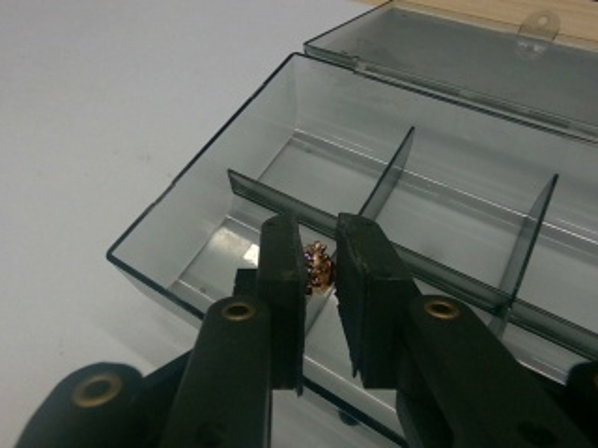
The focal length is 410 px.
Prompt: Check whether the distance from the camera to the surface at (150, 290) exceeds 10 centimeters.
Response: yes

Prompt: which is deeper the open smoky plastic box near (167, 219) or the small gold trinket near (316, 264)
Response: My answer is the open smoky plastic box.

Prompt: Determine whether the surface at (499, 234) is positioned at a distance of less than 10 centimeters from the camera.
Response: no

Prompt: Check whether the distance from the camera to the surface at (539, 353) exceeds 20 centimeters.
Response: no

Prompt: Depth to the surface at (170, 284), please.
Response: About 16.9 centimeters.

